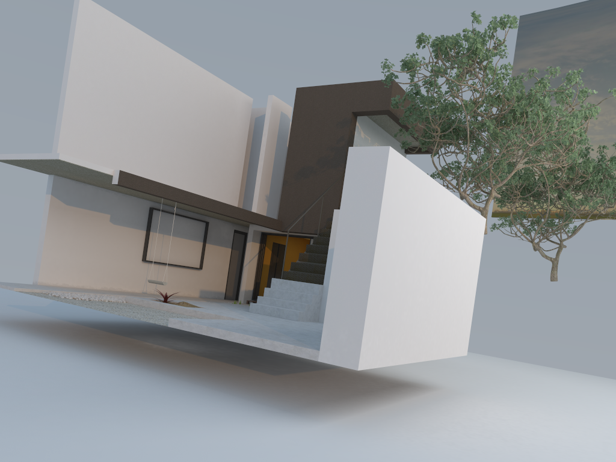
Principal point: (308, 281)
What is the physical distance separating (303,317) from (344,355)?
14.4 feet

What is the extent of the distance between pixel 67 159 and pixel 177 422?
572 cm

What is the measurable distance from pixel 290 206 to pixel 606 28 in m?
16.1

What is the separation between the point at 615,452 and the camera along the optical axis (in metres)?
6.31

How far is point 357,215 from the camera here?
5.66 m

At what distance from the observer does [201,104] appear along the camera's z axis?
13.5m

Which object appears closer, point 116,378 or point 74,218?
point 116,378

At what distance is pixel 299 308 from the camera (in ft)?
33.0

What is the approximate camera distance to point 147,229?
1251cm

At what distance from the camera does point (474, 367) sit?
13.3m

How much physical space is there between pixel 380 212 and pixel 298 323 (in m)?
4.06

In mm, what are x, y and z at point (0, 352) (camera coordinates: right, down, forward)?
(-4035, 931, 6964)

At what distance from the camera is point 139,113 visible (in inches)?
472

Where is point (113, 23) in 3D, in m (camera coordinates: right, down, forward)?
(-4.08, -5.43, 11.17)

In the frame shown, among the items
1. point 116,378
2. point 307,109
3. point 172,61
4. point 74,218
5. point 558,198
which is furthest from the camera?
point 558,198

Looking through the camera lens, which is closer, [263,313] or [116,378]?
[116,378]

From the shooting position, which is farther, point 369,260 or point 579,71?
point 579,71

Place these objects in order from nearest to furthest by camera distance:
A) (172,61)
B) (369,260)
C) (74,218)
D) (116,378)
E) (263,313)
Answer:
(369,260) < (116,378) < (263,313) < (74,218) < (172,61)

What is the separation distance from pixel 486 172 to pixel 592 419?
604 cm

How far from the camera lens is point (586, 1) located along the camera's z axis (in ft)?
70.2

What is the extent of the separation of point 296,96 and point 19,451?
11876 mm

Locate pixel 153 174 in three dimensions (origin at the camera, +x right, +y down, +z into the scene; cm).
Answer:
(-365, -252, 1250)

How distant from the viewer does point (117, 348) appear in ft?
28.2
